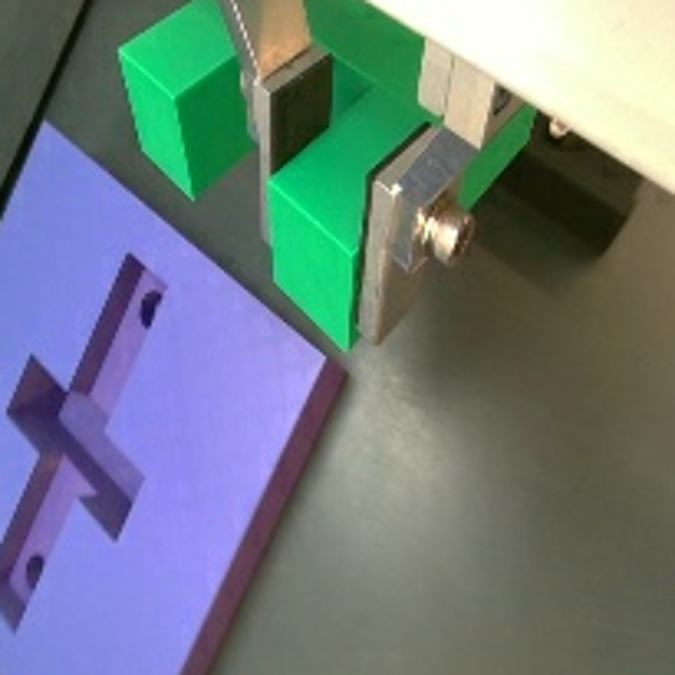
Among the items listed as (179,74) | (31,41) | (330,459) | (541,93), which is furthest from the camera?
(31,41)

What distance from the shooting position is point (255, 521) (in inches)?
10.76

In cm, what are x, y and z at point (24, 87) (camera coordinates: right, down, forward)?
(-24.2, -14.6, 38.7)

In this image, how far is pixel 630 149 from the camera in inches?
2.79

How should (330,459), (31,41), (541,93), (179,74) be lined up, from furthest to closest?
1. (31,41)
2. (330,459)
3. (179,74)
4. (541,93)

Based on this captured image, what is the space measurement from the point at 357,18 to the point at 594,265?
0.179 meters

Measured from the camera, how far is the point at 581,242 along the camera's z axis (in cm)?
29.5

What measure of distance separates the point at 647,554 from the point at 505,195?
16.2 centimetres

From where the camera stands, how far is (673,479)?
27.0 centimetres

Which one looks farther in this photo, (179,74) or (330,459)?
(330,459)

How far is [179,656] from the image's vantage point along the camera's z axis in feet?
0.868

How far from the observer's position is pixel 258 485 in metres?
0.266

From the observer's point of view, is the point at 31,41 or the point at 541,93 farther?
the point at 31,41

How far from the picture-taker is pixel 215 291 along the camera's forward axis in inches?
11.22

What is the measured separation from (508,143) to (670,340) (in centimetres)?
16.5

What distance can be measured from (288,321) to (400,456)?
0.310ft

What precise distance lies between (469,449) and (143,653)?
200 mm

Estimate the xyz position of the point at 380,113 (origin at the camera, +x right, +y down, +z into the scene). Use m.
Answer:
(0.013, -0.050, 0.158)

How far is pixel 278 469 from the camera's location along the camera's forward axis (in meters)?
0.271

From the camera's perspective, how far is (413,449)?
0.302m

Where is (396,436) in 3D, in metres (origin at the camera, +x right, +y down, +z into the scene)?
(0.035, 0.044, 0.305)

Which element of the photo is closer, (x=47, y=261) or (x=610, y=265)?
(x=610, y=265)

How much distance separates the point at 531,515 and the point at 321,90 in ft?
0.704
